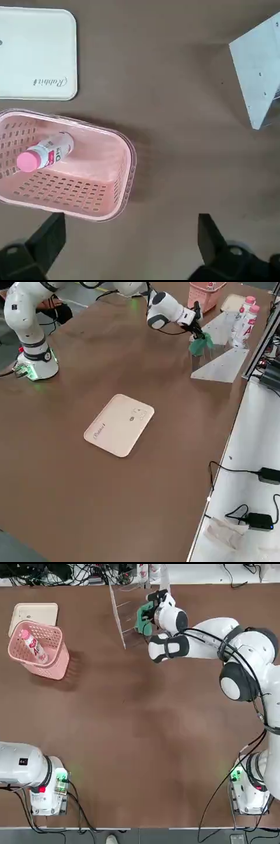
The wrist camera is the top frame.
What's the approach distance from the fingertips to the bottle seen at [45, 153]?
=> It's 28.5cm.
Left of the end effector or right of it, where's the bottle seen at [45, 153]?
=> The bottle seen at [45, 153]? left.
